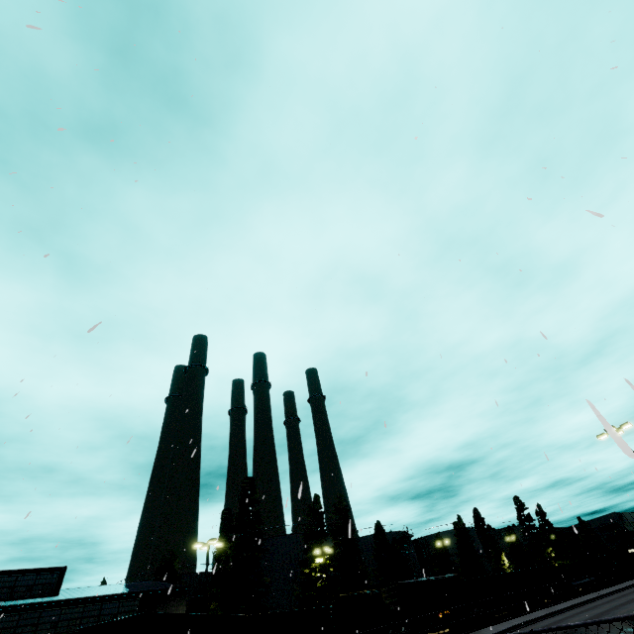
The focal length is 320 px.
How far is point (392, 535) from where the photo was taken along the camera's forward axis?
57.2 metres

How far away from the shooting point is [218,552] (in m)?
39.2

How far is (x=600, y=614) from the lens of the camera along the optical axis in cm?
2592

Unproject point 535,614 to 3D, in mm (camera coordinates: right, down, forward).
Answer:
(24935, 33982, 36188)

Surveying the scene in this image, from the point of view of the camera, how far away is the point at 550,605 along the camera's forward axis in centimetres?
4391

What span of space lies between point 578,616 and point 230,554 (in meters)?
36.2

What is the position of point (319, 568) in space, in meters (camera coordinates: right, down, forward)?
(0.30, 30.15, 38.06)

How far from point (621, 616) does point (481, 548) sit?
3423 inches

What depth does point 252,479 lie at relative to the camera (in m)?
43.8

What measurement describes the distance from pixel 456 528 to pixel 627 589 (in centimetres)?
2414

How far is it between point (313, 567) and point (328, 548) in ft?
9.81

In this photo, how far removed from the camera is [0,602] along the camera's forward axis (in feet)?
79.0

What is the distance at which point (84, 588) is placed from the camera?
3156cm

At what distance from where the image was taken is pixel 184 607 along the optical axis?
2784cm

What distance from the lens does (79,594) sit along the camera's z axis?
26453 millimetres

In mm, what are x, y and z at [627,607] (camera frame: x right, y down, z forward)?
(25671, 24033, 26203)
